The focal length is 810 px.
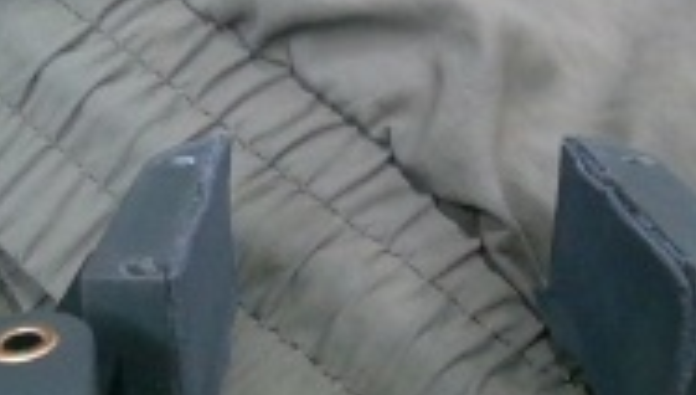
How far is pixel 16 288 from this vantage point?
10.8cm

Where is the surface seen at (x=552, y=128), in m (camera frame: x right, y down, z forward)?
(0.027, -0.009, 0.105)

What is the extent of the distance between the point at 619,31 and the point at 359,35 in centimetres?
4.5

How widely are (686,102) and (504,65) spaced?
0.110 ft

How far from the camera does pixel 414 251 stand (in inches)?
3.95

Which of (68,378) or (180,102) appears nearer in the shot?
(68,378)

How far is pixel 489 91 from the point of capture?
99 mm

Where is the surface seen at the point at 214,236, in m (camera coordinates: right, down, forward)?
(-0.013, 0.004, 0.081)

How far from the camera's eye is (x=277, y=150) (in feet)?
0.341

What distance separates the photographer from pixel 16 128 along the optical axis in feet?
0.356

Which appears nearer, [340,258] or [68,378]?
[68,378]

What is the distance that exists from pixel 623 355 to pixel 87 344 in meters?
0.049

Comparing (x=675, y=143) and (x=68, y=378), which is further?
(x=675, y=143)

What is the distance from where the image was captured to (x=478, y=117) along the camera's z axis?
0.098 metres

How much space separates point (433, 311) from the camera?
0.314 feet

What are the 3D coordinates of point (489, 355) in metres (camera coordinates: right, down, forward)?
(0.015, 0.017, 0.090)

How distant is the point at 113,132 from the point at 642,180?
63mm

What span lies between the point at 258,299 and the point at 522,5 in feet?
0.220

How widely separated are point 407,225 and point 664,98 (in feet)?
0.148

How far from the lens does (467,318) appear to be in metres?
0.091

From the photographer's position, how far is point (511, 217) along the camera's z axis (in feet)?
0.310
